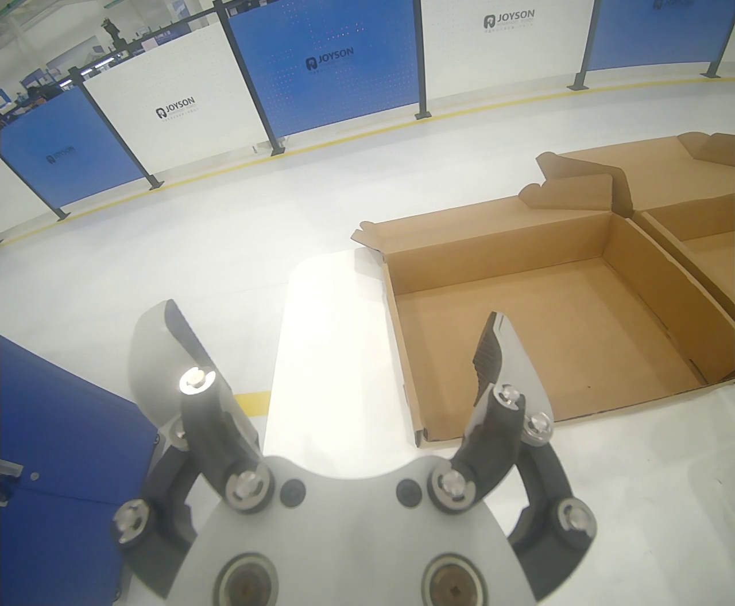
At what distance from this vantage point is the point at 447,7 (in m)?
1.932

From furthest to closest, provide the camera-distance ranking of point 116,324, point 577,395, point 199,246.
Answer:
point 199,246, point 116,324, point 577,395

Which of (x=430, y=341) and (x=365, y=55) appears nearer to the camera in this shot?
(x=430, y=341)

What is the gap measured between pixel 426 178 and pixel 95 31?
3239 mm

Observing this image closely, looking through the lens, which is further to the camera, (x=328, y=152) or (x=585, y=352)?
(x=328, y=152)

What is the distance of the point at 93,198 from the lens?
3.189 meters

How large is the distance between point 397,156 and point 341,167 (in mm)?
469

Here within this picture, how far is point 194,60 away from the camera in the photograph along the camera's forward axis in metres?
2.214

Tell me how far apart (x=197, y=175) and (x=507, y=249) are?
3.525 meters

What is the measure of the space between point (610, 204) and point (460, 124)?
2574mm

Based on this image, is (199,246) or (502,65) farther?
(502,65)

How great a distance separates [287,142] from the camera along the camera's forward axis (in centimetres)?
288.4

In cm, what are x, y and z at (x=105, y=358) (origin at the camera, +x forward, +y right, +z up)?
(147.5, -140.9, -31.4)

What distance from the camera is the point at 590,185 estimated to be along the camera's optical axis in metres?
0.363

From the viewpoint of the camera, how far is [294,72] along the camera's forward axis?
2.295 meters

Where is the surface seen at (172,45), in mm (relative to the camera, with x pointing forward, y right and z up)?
(2115, -1545, 2172)

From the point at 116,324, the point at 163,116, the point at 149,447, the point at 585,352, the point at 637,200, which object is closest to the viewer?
the point at 585,352

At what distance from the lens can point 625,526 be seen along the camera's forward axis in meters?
0.202

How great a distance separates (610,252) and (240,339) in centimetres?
141.9

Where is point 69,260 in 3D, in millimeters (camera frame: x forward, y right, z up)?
(2376, -2649, 393)

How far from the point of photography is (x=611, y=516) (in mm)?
209

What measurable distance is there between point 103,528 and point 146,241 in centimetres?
215.9

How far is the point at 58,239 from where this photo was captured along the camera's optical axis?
110.18 inches
